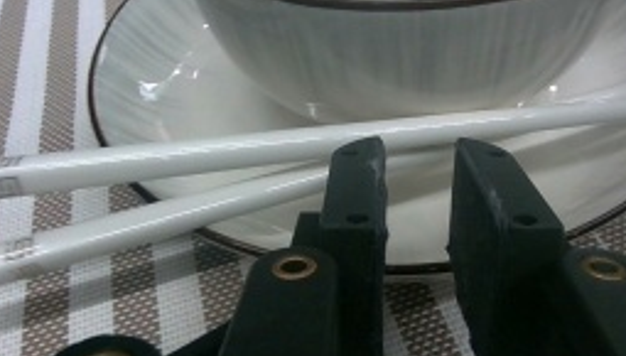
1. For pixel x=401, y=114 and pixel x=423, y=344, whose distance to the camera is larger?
pixel x=423, y=344
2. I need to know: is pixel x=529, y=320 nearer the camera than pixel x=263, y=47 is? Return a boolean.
true
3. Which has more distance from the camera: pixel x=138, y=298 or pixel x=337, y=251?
pixel x=138, y=298
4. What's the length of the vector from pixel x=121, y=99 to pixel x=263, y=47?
about 6.7 centimeters
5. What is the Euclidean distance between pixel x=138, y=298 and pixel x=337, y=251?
about 8.9 centimeters
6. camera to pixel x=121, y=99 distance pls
about 16.0 centimeters
